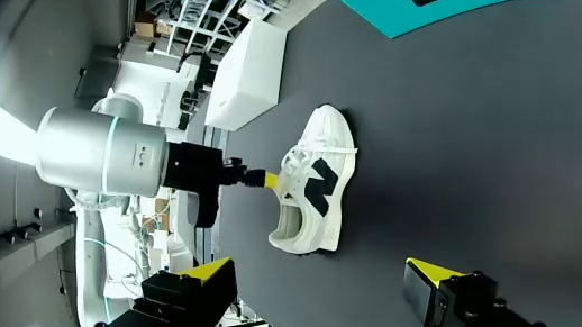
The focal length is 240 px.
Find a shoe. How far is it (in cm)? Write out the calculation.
Location: (318, 166)
Opposite edges: (298, 253), (331, 106)
Size in the image = √((331 - 298)² + (253 - 106)²) = 151 px
Real size ≈ 27.6 cm
Distance = focal length × real size / size in the image = 240 × 27.6 / 151 = 43.9 cm
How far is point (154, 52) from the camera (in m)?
3.535
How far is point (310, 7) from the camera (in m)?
2.205
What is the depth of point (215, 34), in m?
3.402
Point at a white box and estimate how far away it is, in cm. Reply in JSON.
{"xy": [245, 90], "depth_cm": 62.1}
